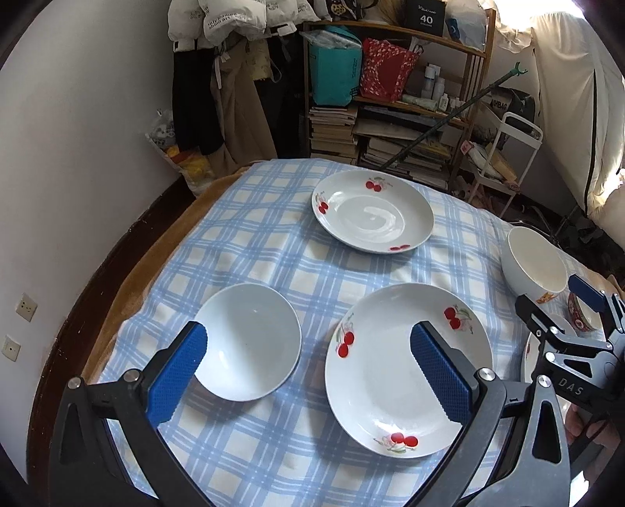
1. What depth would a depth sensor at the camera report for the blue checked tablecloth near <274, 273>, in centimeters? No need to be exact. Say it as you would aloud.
twenty-nine centimetres
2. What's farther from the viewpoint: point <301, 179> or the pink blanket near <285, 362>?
not found
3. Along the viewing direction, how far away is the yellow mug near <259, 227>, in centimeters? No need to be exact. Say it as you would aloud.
not found
